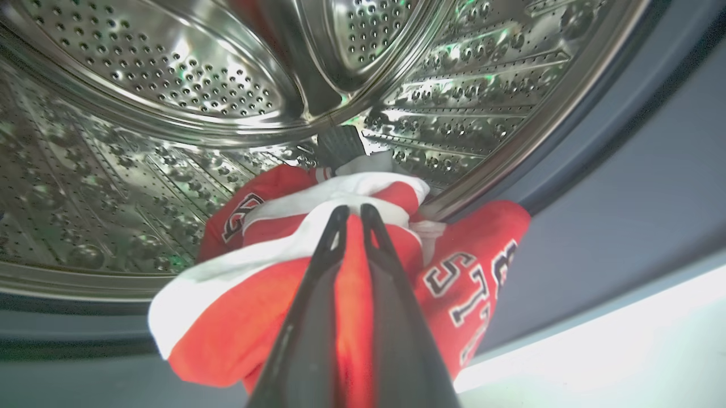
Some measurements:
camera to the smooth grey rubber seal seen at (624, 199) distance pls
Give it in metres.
About 0.130 metres.
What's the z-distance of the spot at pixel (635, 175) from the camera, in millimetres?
I'd estimate 126 millimetres.
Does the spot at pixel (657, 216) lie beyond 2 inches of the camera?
Yes
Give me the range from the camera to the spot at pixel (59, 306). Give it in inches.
The depth is 5.0 inches.
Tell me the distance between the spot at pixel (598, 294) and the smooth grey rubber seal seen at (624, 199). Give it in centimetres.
~4.9 centimetres
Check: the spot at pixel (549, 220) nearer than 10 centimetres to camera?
No
